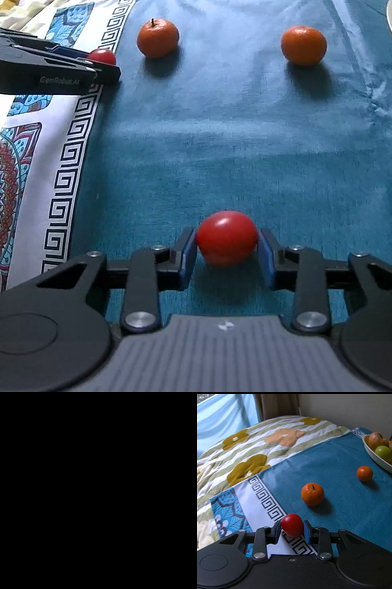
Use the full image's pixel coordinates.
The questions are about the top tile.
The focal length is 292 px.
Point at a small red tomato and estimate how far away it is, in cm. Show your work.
Pixel: (227, 237)
Edges: (199, 250), (255, 225)
Size in the image = sqrt((255 - 199)^2 + (250 - 225)^2) = 61 px
Real size: about 3.0 cm
Distance from the camera = focal length * real size / size in the image = 292 * 3.0 / 61 = 14.4 cm
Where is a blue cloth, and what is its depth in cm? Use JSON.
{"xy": [259, 144], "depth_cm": 20.1}
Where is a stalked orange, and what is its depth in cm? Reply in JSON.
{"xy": [158, 34], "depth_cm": 23.6}
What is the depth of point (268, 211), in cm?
17.9
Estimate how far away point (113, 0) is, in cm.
32.5
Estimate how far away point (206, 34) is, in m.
0.262
